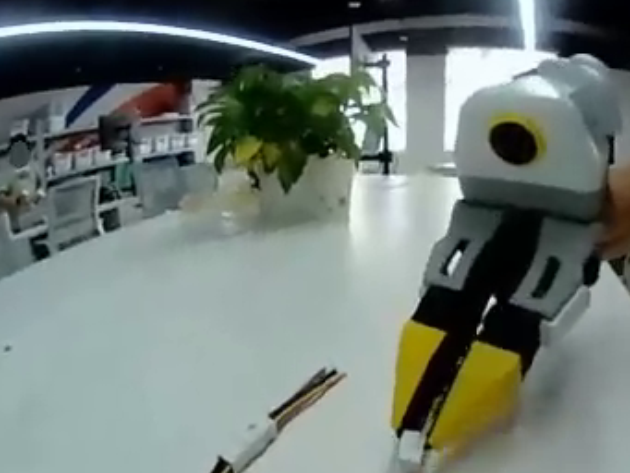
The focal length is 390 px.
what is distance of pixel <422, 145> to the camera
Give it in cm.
555.7 cm.
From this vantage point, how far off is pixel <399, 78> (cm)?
559.8 cm.
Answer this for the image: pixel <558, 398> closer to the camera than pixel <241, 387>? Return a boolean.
True
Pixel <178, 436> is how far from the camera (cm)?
18.3 cm.
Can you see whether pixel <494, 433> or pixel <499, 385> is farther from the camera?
Pixel <494, 433>.
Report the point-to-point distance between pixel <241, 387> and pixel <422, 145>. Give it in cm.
574.8 cm.
